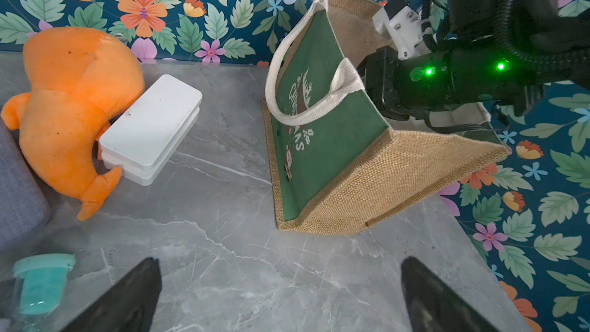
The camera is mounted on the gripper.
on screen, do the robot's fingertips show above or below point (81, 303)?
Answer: Above
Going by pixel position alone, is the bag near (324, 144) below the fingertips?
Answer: No
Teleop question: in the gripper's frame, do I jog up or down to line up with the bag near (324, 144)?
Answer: Down
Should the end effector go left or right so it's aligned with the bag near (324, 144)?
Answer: Right
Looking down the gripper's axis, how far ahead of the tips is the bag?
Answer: About 7.0 in
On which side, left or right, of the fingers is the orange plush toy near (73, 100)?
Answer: Left
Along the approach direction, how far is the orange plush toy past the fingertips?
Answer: About 7.9 in
